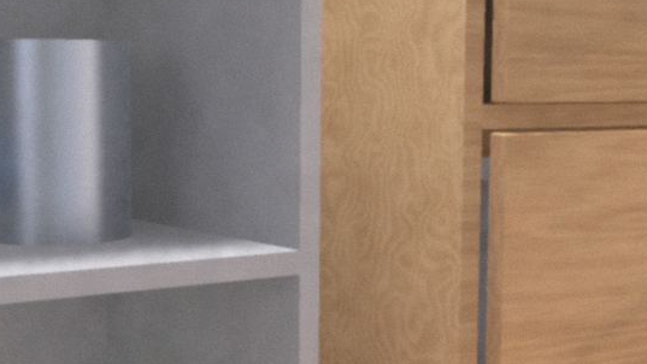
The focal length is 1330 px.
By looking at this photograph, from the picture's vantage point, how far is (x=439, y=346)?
722mm

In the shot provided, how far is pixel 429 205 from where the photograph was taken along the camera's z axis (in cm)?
72.4

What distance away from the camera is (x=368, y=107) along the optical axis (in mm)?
766

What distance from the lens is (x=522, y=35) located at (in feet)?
2.304

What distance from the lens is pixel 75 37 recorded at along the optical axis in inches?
33.57

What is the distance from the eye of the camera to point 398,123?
74.4 cm

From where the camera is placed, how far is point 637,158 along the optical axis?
2.493 feet

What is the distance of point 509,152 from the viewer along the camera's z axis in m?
0.703
